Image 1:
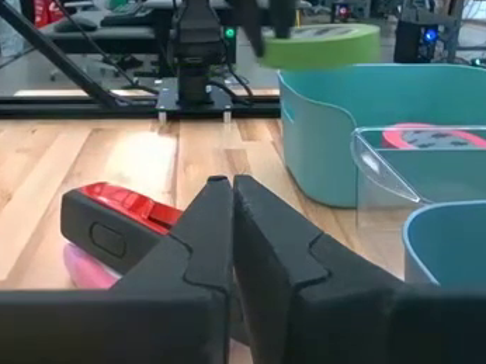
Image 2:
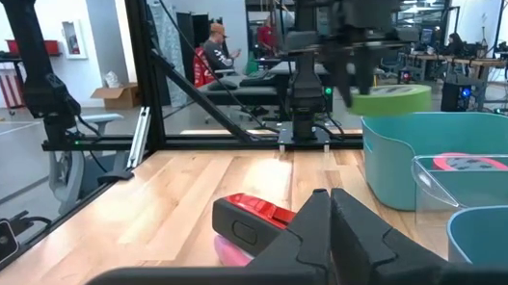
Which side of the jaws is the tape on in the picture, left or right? Right.
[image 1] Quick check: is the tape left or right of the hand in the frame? Right.
